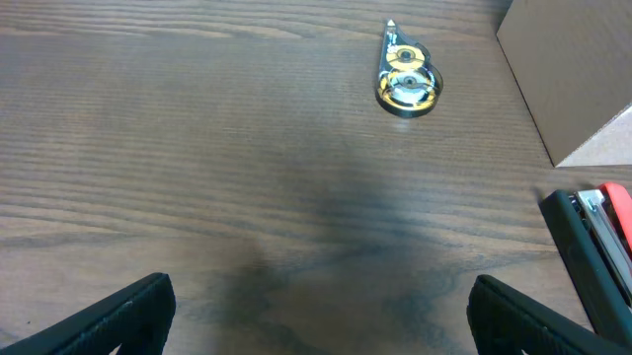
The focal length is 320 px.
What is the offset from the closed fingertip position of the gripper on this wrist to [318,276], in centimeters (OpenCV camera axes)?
(0.1, 2.1, 8.2)

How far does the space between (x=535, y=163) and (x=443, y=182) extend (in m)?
0.07

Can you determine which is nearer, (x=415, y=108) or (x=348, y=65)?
(x=415, y=108)

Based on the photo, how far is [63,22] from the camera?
29.2cm

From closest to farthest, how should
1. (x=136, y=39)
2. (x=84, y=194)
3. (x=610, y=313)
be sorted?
(x=610, y=313) → (x=84, y=194) → (x=136, y=39)

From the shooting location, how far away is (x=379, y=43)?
10.58 inches

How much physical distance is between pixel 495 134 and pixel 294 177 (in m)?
0.14

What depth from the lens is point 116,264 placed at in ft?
0.60

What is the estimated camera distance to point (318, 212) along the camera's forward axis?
0.642 ft

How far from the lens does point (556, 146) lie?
0.20 metres

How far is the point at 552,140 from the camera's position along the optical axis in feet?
0.68

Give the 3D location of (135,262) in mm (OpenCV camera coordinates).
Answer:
(-105, 49, 183)

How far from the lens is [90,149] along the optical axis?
22.2 centimetres

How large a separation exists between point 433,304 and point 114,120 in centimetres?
24.7

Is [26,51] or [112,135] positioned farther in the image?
[26,51]

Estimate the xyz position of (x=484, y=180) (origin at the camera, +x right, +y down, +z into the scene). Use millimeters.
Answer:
(105, 2, 204)

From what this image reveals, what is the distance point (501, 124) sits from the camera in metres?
0.23

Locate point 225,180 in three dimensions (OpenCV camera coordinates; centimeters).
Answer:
(-6.1, 0.2, 20.8)

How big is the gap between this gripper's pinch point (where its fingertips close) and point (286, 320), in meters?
0.08

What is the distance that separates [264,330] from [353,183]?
99 millimetres

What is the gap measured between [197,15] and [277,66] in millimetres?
106

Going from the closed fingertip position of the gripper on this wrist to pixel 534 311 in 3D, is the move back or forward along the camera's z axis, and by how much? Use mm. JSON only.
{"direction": "back", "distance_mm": 25}

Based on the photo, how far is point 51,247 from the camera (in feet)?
0.62

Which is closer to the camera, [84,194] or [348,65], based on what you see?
[84,194]

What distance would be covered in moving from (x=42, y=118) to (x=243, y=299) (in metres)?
0.21

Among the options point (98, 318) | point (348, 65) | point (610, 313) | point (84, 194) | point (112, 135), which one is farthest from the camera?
point (348, 65)

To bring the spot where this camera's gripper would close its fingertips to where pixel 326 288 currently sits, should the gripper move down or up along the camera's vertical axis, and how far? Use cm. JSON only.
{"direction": "down", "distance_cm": 2.6}
